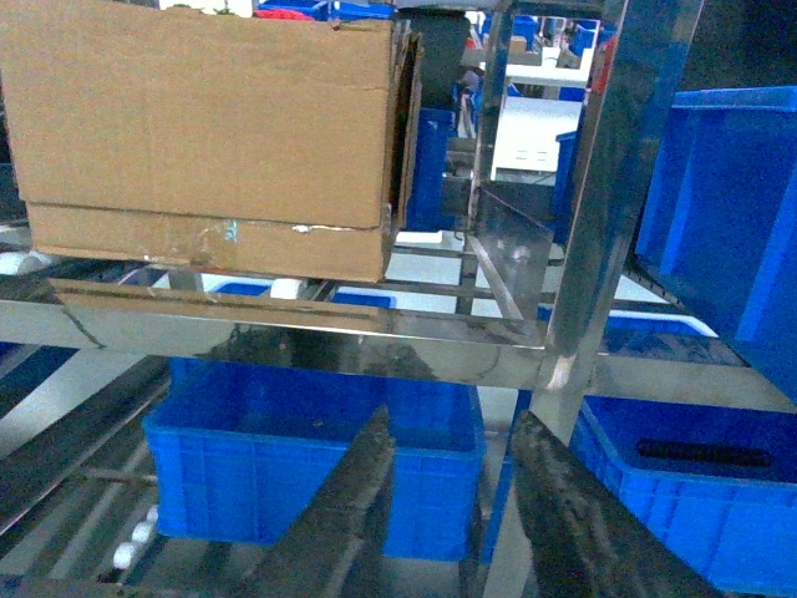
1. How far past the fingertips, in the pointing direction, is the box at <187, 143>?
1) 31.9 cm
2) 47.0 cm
1
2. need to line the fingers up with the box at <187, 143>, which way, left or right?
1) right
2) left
2
